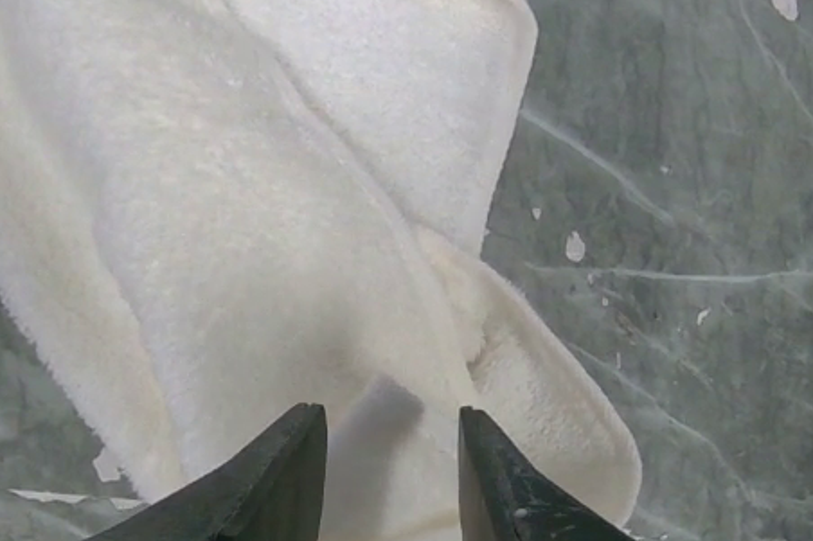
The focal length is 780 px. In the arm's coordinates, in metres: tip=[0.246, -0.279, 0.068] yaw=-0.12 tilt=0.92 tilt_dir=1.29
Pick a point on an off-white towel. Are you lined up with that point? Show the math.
Off-white towel: at (198, 87)
Going straight down, the gripper lands at: (367, 413)
Error right in the image ≈ -0.039 m
Error up in the image ≈ 0.072 m
Image right, in the arm's axes = (cos(yaw), sin(yaw)) = (cos(-0.12), sin(-0.12)) = (0.993, -0.120)
Image up, in the arm's axes = (-sin(yaw), cos(yaw)) = (0.120, 0.993)
Move = error right × image right + error up × image up = -0.039 × (0.993, -0.120) + 0.072 × (0.120, 0.993) = (-0.030, 0.076) m
Target = tip + move = (0.246, -0.279) + (-0.030, 0.076) = (0.216, -0.203) m
Length of the move = √((-0.030)² + 0.076²) = 0.082 m
Lined up (within 0.02 m)? 0.082 ≥ 0.02, so no
